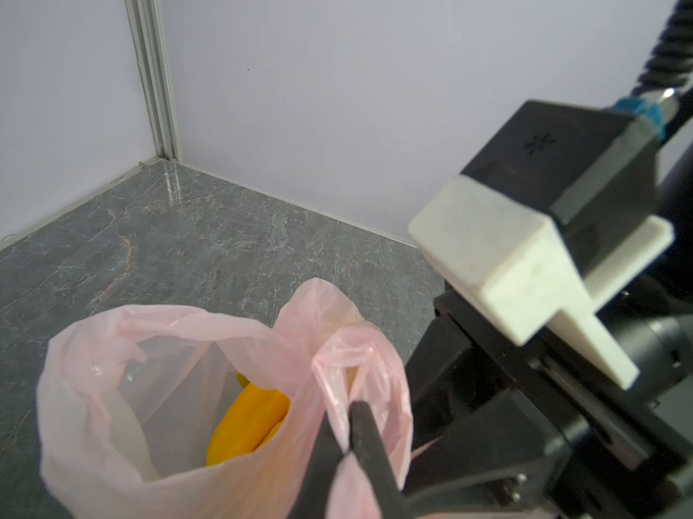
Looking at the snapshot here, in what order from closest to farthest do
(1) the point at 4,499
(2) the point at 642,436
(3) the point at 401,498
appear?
(3) the point at 401,498 → (2) the point at 642,436 → (1) the point at 4,499

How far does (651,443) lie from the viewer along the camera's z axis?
87 mm

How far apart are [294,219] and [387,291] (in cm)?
22.4

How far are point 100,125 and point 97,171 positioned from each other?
7.5cm

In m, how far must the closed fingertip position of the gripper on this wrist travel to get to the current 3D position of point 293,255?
0.417

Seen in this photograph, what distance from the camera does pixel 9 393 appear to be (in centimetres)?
27.6

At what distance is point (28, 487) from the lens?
0.237 meters

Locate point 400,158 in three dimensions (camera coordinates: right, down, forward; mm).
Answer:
(103, -182, 558)

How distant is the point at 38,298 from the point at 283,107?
45.2 cm

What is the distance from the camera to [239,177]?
0.647m

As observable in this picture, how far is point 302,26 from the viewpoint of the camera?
1.561 feet

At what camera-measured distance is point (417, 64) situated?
0.477 meters

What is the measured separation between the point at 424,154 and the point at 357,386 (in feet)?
1.721

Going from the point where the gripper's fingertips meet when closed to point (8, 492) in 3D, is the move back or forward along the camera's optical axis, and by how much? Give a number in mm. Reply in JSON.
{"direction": "forward", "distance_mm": 137}

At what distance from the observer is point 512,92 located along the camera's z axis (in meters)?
0.475

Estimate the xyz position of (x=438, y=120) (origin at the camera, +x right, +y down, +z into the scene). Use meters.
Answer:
(0.161, -0.230, 0.513)

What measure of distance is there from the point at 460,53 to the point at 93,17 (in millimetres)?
572

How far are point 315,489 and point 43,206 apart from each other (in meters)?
0.605

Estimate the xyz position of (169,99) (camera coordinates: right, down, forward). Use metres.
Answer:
(-0.355, -0.300, 0.572)

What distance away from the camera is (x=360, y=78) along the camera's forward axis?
1.645ft

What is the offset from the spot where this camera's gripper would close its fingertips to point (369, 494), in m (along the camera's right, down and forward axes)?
(0.007, -0.003, -0.033)

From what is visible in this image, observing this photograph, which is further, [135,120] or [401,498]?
[135,120]

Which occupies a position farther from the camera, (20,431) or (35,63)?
(35,63)

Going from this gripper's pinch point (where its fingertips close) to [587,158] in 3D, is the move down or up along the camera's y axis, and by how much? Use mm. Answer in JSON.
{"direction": "up", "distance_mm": 69}

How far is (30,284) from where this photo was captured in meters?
0.354

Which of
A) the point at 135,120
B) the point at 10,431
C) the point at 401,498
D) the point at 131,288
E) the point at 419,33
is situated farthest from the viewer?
the point at 135,120

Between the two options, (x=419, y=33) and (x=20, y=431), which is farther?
(x=419, y=33)
